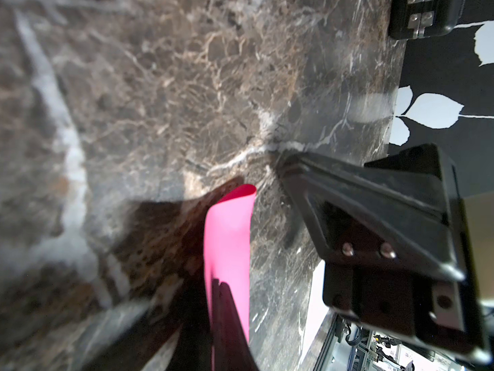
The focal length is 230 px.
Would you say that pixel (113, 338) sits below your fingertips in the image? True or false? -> True.
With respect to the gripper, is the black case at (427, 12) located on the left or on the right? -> Right.
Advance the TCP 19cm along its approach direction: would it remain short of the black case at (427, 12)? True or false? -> True.
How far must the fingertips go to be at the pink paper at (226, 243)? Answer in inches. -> About 0.8in.
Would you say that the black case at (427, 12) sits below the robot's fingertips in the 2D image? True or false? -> False.
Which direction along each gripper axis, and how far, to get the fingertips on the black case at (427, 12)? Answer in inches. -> Right: 9.8in, up: 4.6in, forward: 9.8in.
